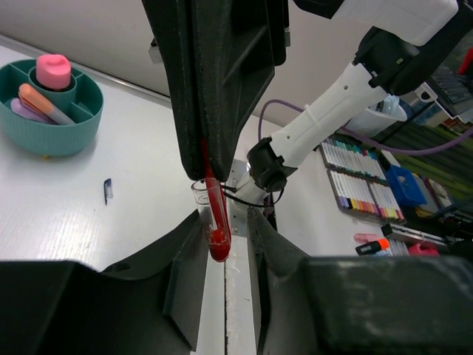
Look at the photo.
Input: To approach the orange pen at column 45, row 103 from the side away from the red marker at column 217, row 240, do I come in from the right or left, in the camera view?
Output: left
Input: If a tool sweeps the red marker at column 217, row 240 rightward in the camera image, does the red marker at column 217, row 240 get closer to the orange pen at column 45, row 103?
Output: no
